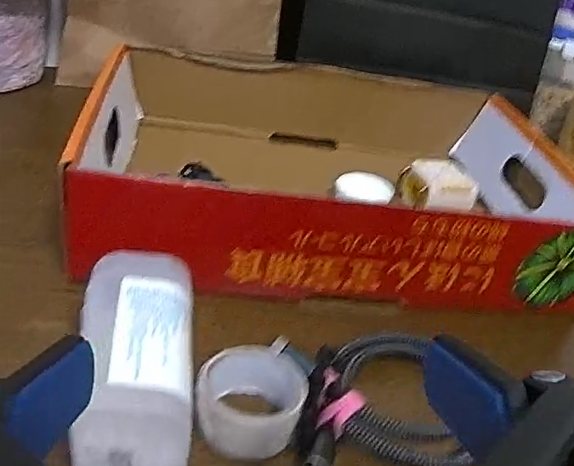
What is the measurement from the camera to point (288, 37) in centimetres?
56.9

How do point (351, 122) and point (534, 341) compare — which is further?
point (351, 122)

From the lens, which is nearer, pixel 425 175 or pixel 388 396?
pixel 388 396

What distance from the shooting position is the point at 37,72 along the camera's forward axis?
1.814 feet

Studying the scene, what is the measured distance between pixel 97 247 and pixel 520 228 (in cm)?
23.0

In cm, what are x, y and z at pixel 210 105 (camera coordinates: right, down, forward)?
(-6.4, -10.6, 51.9)

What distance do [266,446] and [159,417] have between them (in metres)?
0.071

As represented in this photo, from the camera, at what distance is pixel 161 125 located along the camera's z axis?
0.518 metres

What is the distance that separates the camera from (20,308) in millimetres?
306

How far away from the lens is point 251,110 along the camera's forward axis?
1.721ft

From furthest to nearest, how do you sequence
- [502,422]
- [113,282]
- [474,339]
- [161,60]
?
[161,60]
[474,339]
[113,282]
[502,422]

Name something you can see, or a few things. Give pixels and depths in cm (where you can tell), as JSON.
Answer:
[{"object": "white plastic container", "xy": [138, 386], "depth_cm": 19.8}, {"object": "coiled grey cable", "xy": [374, 406]}, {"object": "open red cardboard box", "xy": [340, 250], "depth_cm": 33.6}]

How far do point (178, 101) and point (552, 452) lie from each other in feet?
1.555

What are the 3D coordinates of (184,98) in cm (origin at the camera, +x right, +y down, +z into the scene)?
(-8.4, -11.1, 51.2)

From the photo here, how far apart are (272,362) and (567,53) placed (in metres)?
0.488

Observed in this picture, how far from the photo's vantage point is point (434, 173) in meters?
0.457

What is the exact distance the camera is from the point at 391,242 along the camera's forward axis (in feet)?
1.102

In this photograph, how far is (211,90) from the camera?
20.13 inches
